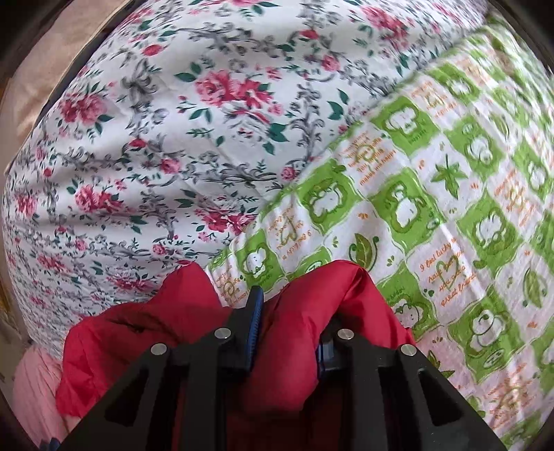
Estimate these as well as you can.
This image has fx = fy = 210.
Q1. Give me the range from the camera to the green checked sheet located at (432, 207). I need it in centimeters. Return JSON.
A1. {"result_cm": 10.7}

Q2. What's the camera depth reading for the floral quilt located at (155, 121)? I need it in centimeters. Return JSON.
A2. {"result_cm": 11.7}

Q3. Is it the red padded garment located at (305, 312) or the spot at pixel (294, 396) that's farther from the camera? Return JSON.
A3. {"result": "red padded garment located at (305, 312)"}

